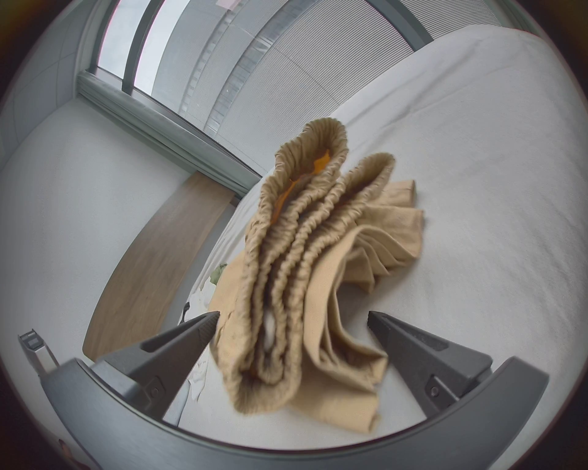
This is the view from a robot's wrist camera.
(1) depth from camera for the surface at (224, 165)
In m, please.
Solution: 1.063
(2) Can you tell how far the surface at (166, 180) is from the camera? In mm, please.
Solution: 982
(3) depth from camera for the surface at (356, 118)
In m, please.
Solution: 0.296
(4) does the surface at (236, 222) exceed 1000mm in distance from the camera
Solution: no
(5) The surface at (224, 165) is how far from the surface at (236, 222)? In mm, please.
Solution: 577
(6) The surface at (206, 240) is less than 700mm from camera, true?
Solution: no
